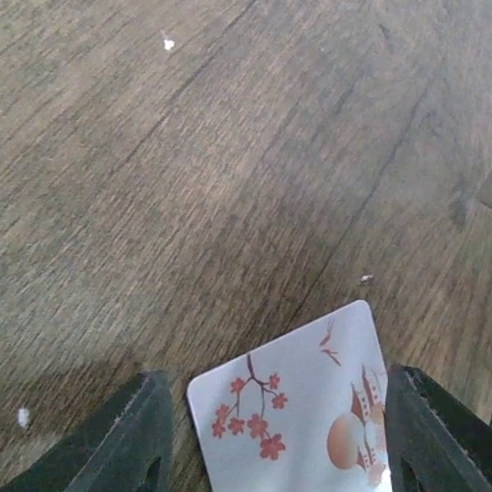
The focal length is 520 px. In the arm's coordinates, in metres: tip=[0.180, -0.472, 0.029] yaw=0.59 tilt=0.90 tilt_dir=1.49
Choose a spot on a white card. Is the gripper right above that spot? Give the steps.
White card: at (290, 414)
Spot straight below the gripper: (227, 393)
Error right in the image ≈ 0.016 m
Error up in the image ≈ -0.006 m
Image right, in the arm's axes = (cos(yaw), sin(yaw)) = (cos(0.59), sin(0.59)) = (0.831, 0.556)
Image up, in the arm's axes = (-sin(yaw), cos(yaw)) = (-0.556, 0.831)
Move = error right * image right + error up * image up = 0.016 * (0.831, 0.556) + (-0.006) * (-0.556, 0.831) = (0.017, 0.004) m
Target = tip + move = (0.180, -0.472) + (0.017, 0.004) = (0.197, -0.468) m
Distance to move = sqrt(0.017^2 + 0.004^2) = 0.017 m
Lined up (within 0.02 m)? 0.017 < 0.02, so yes
